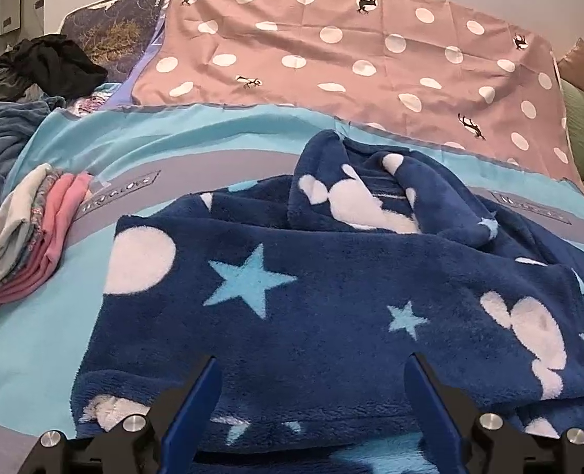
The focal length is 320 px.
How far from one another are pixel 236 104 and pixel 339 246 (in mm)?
554

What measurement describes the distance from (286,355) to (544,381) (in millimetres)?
154

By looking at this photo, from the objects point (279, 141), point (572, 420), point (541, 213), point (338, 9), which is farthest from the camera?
point (338, 9)

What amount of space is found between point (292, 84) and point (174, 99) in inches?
11.67

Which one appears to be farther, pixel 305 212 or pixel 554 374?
pixel 305 212

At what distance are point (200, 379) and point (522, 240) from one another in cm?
31.5

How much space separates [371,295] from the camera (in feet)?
0.584

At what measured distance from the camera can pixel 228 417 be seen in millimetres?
122

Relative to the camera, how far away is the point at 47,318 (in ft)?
0.815

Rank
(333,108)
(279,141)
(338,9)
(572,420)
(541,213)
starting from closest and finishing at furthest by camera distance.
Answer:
(572,420), (541,213), (279,141), (333,108), (338,9)

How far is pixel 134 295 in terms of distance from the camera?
17.3 centimetres

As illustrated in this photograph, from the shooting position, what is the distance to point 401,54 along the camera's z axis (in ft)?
2.762

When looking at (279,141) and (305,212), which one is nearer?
(305,212)

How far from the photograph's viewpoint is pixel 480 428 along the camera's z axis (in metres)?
0.055

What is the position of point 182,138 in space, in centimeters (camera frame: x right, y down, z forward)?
(-19.0, -17.4, 51.7)

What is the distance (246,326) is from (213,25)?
1.034 meters

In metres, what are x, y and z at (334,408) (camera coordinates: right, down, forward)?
(0.018, 0.075, 0.125)

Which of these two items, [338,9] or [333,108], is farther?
[338,9]

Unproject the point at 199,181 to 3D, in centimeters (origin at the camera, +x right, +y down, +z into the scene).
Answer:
(-10.4, -6.4, 35.0)

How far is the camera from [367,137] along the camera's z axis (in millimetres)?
633

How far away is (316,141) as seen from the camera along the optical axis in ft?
0.979

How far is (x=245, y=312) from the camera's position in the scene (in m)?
0.167

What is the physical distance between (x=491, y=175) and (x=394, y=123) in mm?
252
